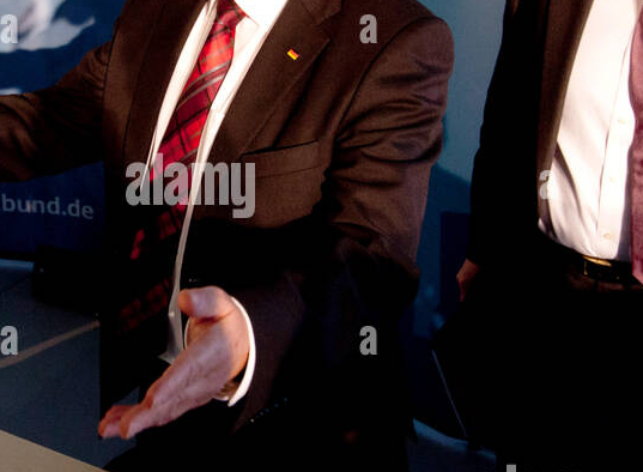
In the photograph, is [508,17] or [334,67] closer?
[334,67]

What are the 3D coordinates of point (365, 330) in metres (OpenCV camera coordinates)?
(0.07, 0.17, 1.55)

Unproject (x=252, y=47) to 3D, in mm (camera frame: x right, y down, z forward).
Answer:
(-135, -354, 1575)

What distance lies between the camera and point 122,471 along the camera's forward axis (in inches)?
66.5

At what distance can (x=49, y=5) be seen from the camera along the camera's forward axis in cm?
387

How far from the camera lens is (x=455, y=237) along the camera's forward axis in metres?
3.15

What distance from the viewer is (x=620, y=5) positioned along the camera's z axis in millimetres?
1884

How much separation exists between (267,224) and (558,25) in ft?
2.78

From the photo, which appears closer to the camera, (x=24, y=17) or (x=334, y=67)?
(x=334, y=67)

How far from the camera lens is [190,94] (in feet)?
5.19

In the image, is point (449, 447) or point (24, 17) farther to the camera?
point (24, 17)

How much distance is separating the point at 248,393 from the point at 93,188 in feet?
10.2

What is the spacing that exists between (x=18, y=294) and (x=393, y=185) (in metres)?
3.06

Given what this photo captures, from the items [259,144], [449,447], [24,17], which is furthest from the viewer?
[24,17]

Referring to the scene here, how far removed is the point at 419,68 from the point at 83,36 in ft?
9.11

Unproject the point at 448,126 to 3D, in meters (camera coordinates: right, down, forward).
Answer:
(0.43, -0.39, 3.10)

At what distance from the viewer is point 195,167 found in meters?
1.53

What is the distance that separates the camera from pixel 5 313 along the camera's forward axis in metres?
3.86

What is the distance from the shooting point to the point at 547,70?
1.94m

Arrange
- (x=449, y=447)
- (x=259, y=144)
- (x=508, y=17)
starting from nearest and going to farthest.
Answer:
(x=259, y=144) < (x=508, y=17) < (x=449, y=447)

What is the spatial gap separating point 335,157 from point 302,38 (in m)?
0.22

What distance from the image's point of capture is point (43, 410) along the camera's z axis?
315 centimetres

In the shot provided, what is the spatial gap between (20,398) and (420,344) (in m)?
1.59
